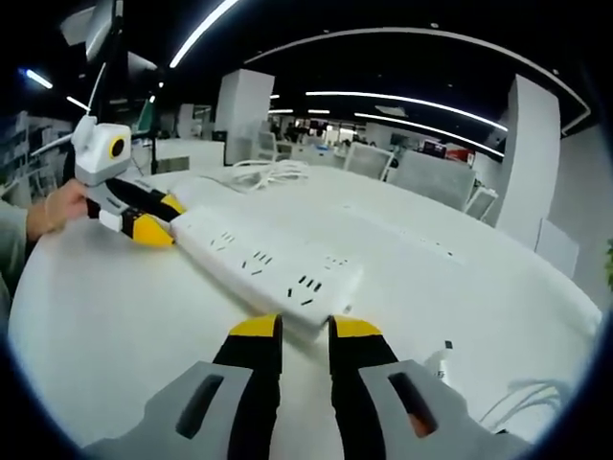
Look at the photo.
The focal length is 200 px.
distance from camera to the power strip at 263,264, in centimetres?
Roughly 15.5 centimetres.
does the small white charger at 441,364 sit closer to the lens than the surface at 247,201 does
Yes.
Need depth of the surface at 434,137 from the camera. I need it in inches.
Roughly 148.7 inches.
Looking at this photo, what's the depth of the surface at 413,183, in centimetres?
Roughly 93.8 centimetres.
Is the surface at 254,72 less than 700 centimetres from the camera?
Yes.
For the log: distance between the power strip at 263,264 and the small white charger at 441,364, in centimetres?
Roughly 14.3 centimetres.
